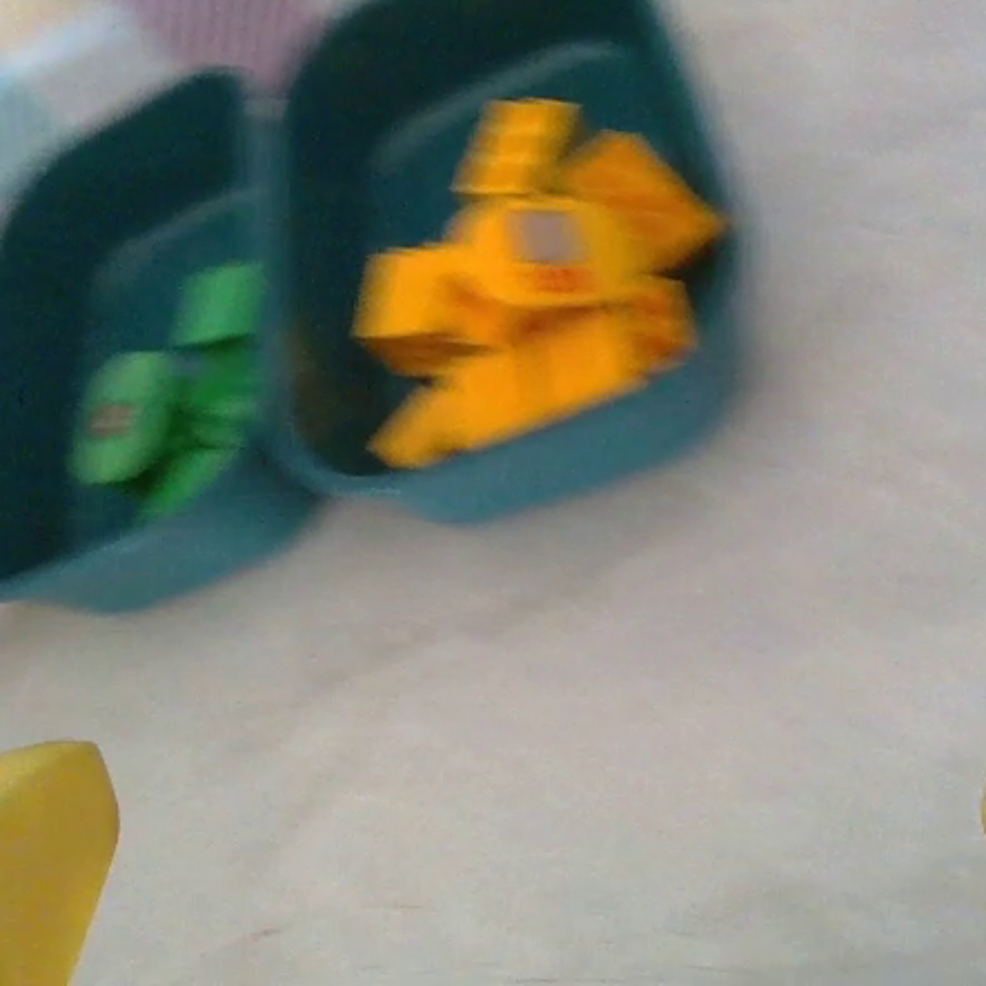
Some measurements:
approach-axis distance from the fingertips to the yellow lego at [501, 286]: 21 cm
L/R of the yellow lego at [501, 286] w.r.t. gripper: left
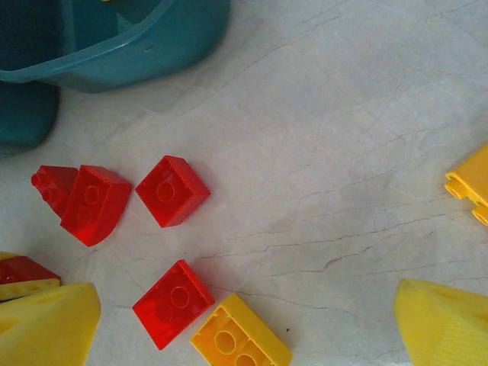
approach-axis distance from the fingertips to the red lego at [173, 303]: 6 cm
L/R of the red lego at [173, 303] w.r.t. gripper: left
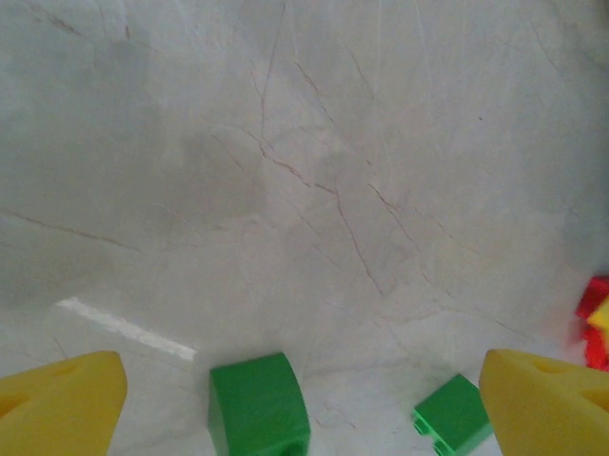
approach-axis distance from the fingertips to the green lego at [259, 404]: 3 cm
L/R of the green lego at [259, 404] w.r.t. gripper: left
